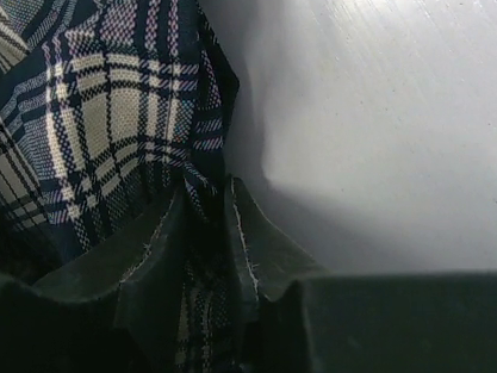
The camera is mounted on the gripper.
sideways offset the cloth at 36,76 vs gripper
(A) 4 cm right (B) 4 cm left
B
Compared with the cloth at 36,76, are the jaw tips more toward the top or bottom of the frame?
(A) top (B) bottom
B
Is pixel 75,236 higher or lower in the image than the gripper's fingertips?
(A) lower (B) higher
A
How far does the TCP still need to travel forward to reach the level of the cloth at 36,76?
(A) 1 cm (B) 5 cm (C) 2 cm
A
